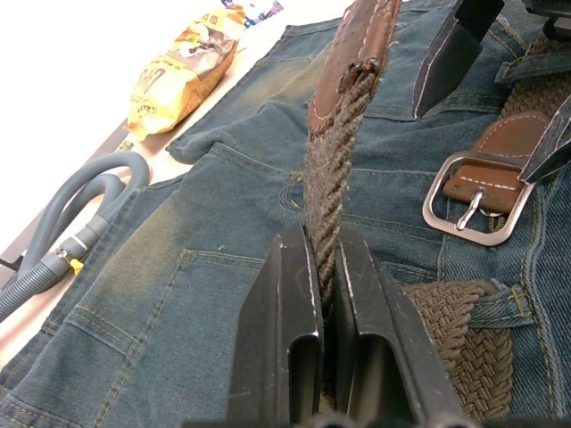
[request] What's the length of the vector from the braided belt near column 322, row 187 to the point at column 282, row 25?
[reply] Around 23.9 inches
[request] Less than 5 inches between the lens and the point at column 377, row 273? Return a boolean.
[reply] True
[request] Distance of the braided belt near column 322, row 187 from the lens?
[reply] Around 2.9 inches
